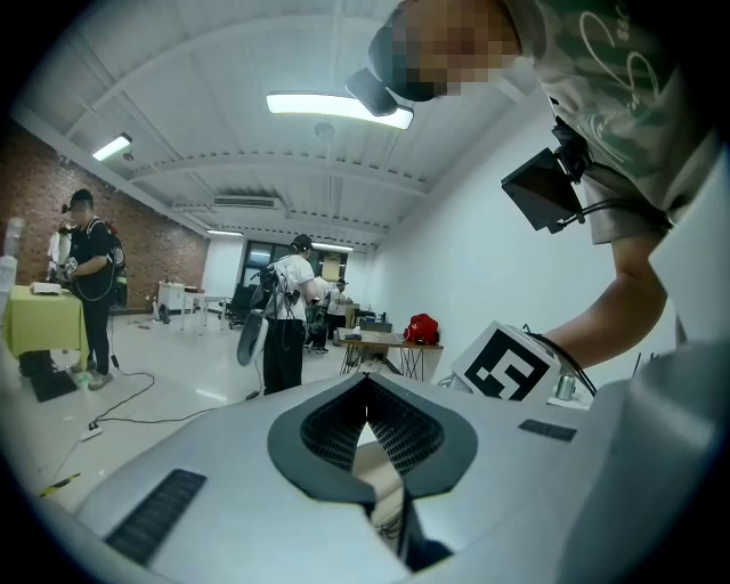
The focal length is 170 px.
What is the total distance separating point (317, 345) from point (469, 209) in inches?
127.34

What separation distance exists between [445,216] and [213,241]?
5916mm

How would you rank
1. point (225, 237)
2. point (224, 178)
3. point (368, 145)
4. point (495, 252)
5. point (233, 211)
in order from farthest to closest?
point (225, 237), point (233, 211), point (224, 178), point (368, 145), point (495, 252)

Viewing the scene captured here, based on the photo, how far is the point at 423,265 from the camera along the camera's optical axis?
226.7 centimetres

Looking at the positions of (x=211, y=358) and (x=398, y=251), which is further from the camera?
(x=398, y=251)

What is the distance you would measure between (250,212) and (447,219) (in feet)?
12.443

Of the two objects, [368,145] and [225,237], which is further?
[225,237]

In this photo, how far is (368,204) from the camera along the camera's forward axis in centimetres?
319.3

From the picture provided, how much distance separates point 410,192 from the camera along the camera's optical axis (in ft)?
7.593

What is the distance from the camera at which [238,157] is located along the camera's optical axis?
6.056 feet

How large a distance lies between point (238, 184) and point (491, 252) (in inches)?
159.69

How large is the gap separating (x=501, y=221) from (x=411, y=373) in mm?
1948

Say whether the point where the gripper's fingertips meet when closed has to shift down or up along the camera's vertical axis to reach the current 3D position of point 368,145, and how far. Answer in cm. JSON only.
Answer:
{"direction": "up", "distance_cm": 185.7}

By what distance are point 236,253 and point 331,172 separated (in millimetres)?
3903

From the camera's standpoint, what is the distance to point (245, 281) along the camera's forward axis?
4.442m

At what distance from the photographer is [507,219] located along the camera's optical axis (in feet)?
3.307

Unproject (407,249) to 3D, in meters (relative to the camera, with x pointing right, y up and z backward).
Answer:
(0.785, 0.714, -2.899)

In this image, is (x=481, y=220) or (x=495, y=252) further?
(x=481, y=220)

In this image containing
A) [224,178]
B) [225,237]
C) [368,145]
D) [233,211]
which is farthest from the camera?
[225,237]

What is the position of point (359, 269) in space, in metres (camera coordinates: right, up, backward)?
(-0.077, 0.585, -4.888)

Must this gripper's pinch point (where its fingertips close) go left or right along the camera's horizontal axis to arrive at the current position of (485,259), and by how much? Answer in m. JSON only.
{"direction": "right", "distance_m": 0.985}

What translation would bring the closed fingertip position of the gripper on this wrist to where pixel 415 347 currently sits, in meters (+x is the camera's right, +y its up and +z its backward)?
(0.495, -0.489, -1.438)

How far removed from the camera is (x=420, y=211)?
256.3 centimetres

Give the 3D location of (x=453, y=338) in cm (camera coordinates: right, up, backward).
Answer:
(84.1, -44.6, -146.0)

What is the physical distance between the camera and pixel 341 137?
5.489 feet

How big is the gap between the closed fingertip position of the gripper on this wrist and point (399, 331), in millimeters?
2722

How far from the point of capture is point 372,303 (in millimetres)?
4859
